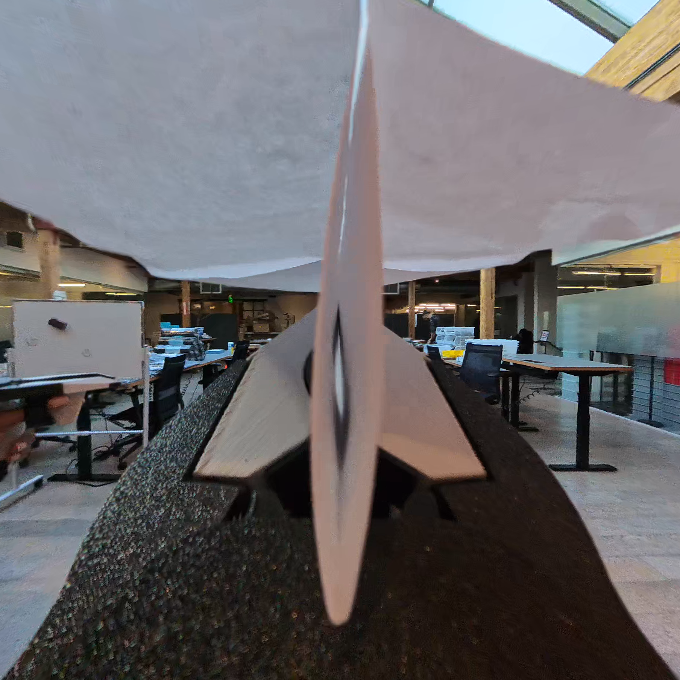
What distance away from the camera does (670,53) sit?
93.47 inches

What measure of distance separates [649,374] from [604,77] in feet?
11.819

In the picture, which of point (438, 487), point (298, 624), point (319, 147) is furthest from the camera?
point (319, 147)

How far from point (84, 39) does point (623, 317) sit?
19.122 feet

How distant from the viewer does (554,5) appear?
2975 millimetres

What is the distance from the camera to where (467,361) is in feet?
12.055

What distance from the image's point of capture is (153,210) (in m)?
0.116

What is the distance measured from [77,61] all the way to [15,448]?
1.704 ft

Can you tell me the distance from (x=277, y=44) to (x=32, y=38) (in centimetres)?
5.3

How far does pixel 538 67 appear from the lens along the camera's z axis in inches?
2.90

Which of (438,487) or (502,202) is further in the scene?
(502,202)

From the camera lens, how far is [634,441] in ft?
11.305

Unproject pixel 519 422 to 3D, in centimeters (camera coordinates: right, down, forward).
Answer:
(232.7, 106.6, 391.7)

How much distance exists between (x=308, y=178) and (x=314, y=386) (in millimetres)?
74

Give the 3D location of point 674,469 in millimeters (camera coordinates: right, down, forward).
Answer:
(3022, 1169, 2736)

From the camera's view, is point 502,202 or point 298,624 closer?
point 298,624

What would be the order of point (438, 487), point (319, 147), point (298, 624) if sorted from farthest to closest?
point (319, 147) → point (438, 487) → point (298, 624)

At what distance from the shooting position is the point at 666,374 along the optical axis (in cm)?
395.3

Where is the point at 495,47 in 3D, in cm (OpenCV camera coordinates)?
(3.8, -7.1, 7.2)

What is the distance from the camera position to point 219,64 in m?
0.073

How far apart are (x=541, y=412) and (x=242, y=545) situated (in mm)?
5554

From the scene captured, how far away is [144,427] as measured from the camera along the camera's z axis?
2.377m

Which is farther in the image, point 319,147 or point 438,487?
point 319,147
